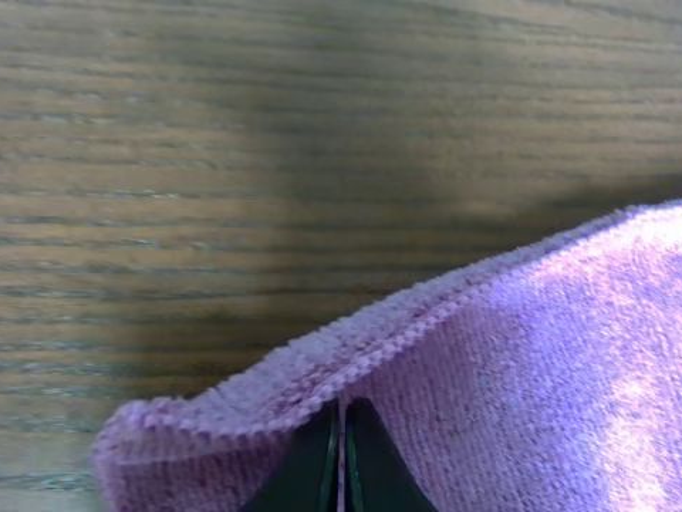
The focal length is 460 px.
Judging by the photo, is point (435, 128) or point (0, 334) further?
point (435, 128)

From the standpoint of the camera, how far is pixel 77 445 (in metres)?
0.10

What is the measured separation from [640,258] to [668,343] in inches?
0.93

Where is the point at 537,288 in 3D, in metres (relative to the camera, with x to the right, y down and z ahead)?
(0.050, 0.008, 0.118)

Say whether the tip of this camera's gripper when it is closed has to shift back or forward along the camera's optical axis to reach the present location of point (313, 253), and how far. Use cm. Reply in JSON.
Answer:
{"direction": "forward", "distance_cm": 1.9}

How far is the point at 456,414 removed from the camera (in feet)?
0.35

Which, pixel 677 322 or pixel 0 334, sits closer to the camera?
pixel 0 334

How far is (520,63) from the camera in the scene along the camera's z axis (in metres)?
0.14

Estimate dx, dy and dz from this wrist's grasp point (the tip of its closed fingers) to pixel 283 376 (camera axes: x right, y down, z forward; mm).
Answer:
(-11, -8, 5)

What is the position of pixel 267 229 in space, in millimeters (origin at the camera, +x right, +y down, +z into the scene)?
(-18, -6, 113)

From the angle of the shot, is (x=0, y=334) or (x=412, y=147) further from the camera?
(x=412, y=147)

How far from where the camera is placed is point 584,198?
13.3cm

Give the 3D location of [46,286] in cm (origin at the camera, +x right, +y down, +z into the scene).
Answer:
(-6.5, 0.7, 10.1)

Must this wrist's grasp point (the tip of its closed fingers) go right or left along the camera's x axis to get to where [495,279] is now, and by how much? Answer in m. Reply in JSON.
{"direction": "right", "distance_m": 0.039}

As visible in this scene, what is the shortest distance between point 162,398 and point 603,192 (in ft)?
0.43

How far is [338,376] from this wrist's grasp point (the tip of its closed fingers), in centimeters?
0.9

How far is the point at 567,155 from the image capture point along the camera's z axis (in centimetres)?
13.5

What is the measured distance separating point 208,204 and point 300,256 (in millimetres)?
26

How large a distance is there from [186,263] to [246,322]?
20 millimetres

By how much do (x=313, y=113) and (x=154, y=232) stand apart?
0.167ft

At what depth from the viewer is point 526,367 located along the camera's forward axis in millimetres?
113

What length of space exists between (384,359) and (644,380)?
2.74 inches

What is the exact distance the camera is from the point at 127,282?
104 mm

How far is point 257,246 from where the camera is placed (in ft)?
0.37

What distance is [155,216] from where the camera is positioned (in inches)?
4.28
